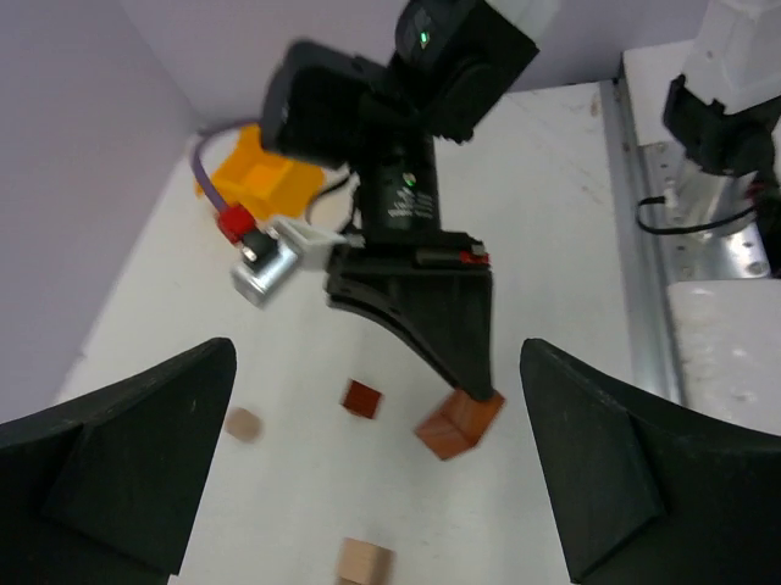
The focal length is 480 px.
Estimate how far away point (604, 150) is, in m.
0.61
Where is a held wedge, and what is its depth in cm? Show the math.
Position in the image: (460, 423)
Edges: (431, 450), (480, 401)
Size in the image = sqrt((480 - 431)**2 + (450 - 401)**2) = 69 px
Physical size ~ 4.4 cm
Distance = focal length * physical size / size in the image = 480 * 4.4 / 69 = 30.6 cm
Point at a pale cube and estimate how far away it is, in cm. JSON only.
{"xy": [365, 561], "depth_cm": 38.3}
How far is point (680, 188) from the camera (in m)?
0.50
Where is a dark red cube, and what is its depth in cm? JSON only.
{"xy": [361, 397], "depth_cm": 49.8}
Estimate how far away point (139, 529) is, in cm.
9.3
